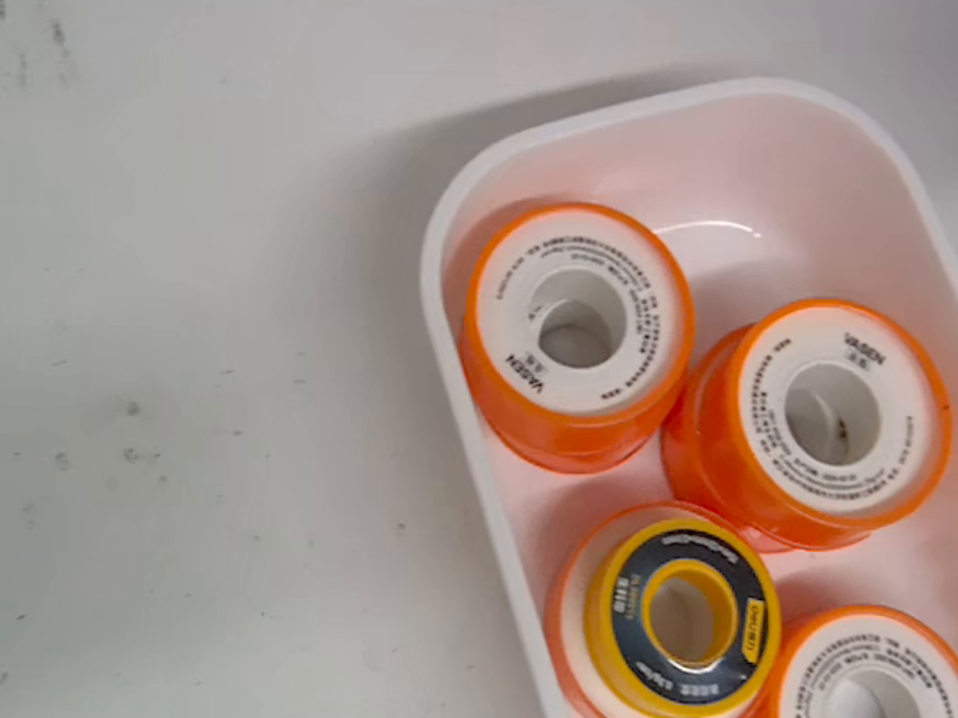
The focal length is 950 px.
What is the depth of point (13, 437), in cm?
31.4
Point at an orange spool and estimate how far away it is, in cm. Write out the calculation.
Location: (578, 317)
Endpoints: (466, 282), (680, 389)
Size in the image = sqrt((680 - 466)**2 + (389 - 282)**2) = 239 px
Actual size ~ 7.1 cm
Distance from the camera = focal length * actual size / size in the image = 950 * 7.1 / 239 = 28.2 cm
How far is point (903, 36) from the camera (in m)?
0.387
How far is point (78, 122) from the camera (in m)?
0.344
